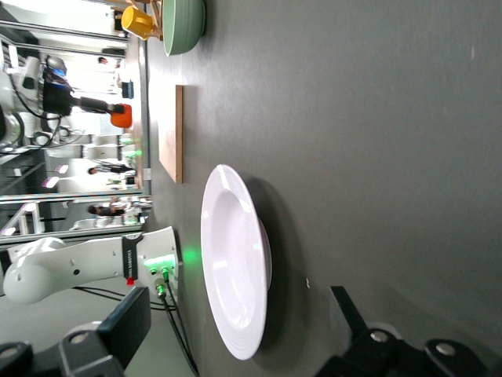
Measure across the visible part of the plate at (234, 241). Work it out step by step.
Real size: about 20.0 cm
Opposite edges: (227, 166), (246, 359)
Size in the image = sqrt((246 - 227)^2 + (359 - 166)^2) = 194 px
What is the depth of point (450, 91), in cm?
14.5
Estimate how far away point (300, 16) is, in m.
0.255
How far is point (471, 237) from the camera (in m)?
0.139
